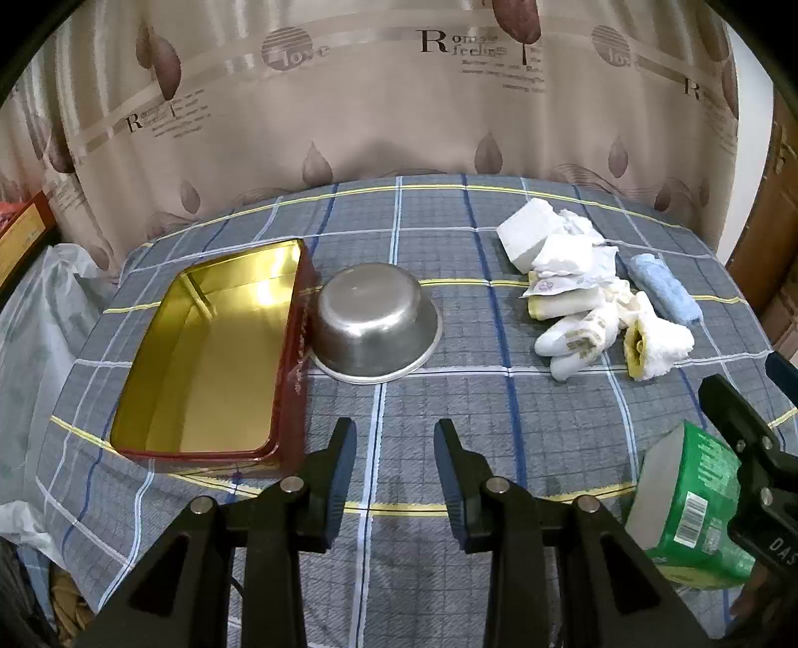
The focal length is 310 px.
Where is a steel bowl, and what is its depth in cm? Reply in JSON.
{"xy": [375, 322], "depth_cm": 23.6}
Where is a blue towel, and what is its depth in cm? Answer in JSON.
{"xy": [649, 273], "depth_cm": 26.0}
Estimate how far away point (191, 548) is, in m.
0.05
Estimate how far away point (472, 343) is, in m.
0.26
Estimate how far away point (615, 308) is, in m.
0.23
